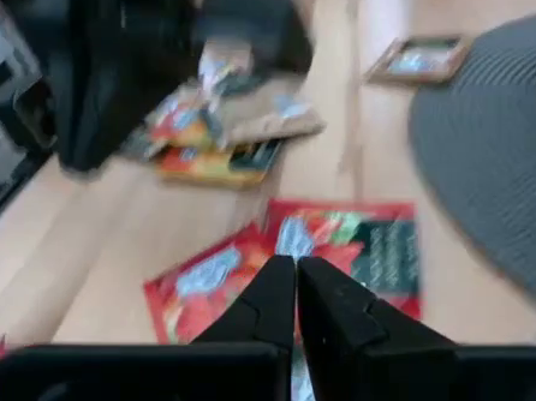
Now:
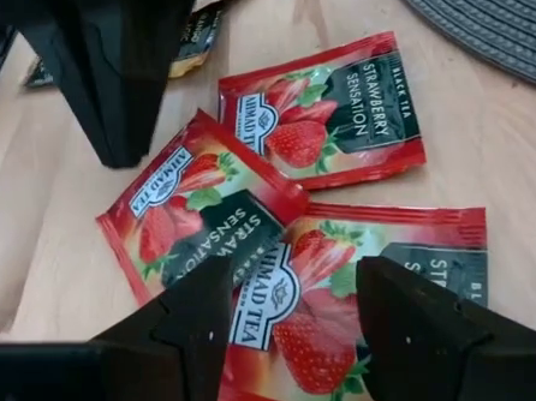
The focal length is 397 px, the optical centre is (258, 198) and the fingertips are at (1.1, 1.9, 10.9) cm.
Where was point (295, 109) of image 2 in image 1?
[327, 243]
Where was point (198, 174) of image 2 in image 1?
[242, 275]
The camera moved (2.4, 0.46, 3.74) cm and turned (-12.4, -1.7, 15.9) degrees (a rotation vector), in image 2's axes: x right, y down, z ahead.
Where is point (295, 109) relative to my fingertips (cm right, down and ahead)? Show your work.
In image 1: (327, 243)
Lens distortion: small
Without the rotation = (327, 243) rotated by (12.4, 1.7, -15.9) degrees = (337, 135)
Parallax in x = 337 - 295 = 42 px
Pixels from centre = 337 - 258 = 79 px
Depth = (focal length * move right - pixels from centre * move ahead) / parallax = (397 * 2.4 - 79 * 3.74) / 42 = (952.8 - 295.46) / 42 = 657.34 / 42 = 15.7 cm
Right of the camera = (x - centre x) * depth / focal length = (295 - 258) * 15.7 / 397 = 1.5 cm
Down from the camera = (y - centre y) * depth / focal length = (109 - 198) * 15.7 / 397 = -3.5 cm
From the fingertips = (right, down, depth) - fingertips = (1.5, -3.5, 15.7) - (1.1, 1.9, 10.9) = (0.4, -5.4, 4.8) cm
Between the fingers? no
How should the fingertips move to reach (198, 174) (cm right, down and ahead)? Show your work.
In image 1: (242, 275)
Lens distortion: small
Without the rotation = (242, 275) rotated by (12.4, 1.7, -15.9) degrees = (263, 189)
Parallax in x = 263 - 198 = 65 px
Pixels from centre = 263 - 258 = 5 px
Depth = (focal length * move right - pixels from centre * move ahead) / parallax = (397 * 2.4 - 5 * 3.74) / 65 = (952.8 - 18.7) / 65 = 934.1 / 65 = 14.4 cm
Right of the camera = (x - centre x) * depth / focal length = (198 - 258) * 14.4 / 397 = -2.2 cm
Down from the camera = (y - centre y) * depth / focal length = (174 - 198) * 14.4 / 397 = -0.9 cm
From the fingertips = (right, down, depth) - fingertips = (-2.2, -0.9, 14.4) - (1.1, 1.9, 10.9) = (-3.3, -2.8, 3.5) cm
Between the fingers? no
